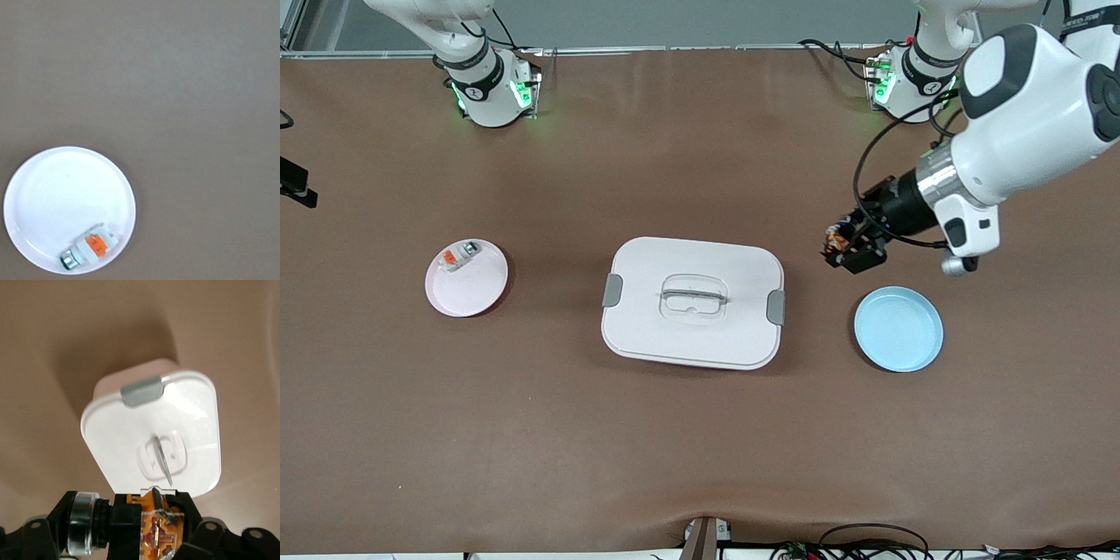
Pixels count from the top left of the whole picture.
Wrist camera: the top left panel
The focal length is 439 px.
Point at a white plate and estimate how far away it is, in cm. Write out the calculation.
Position in the image: (58, 194)
Edges: (4, 211), (135, 211)
Size in the image = 135 − 4 = 131 px
True size ≈ 18.6 cm
Distance from the camera = focal length × true size ÷ size in the image = 439 × 18.6 ÷ 131 = 62.3 cm
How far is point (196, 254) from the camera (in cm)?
63.7
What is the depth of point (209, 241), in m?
0.633
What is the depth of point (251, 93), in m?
0.596
